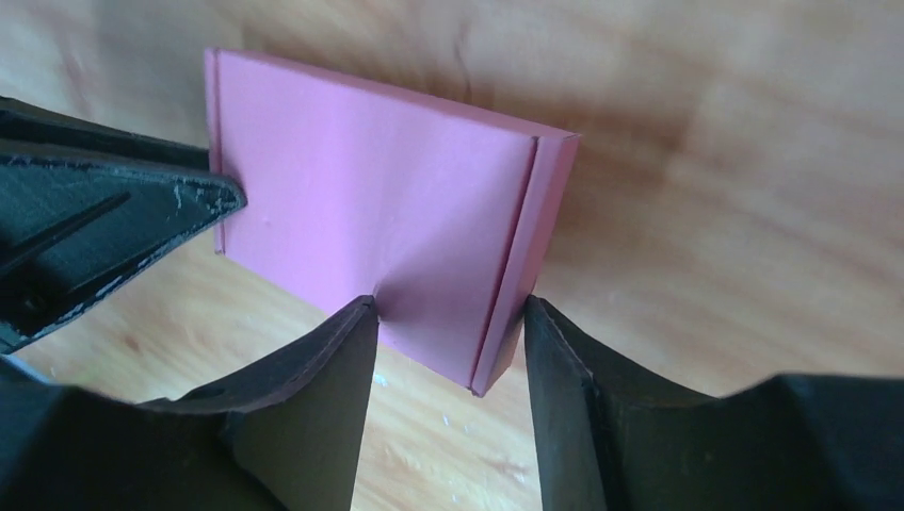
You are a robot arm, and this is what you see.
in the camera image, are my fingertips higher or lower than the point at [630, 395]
higher
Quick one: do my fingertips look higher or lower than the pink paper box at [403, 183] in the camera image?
lower
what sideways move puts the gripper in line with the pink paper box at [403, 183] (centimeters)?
0.7 centimetres left
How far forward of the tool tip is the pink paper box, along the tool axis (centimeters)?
about 1.6 centimetres
